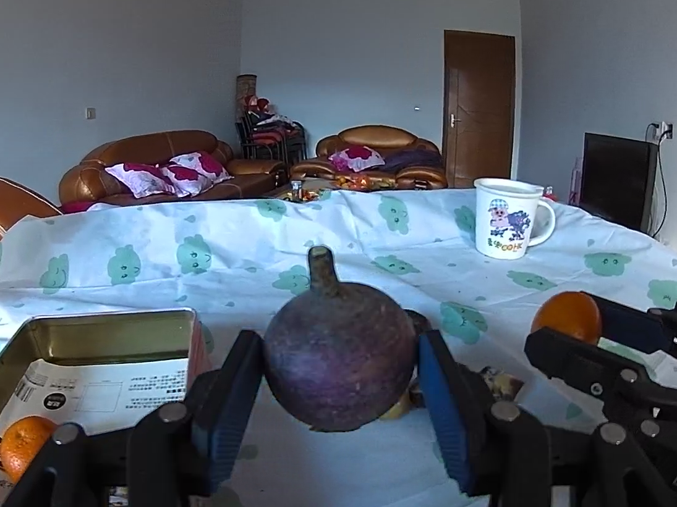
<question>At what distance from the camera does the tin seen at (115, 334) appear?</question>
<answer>~24.7 cm</answer>
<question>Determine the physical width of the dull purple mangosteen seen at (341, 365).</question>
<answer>~4.5 cm</answer>
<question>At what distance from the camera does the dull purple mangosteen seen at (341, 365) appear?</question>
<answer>~9.8 cm</answer>
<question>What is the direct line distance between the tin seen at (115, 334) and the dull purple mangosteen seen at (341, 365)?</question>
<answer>~22.9 cm</answer>
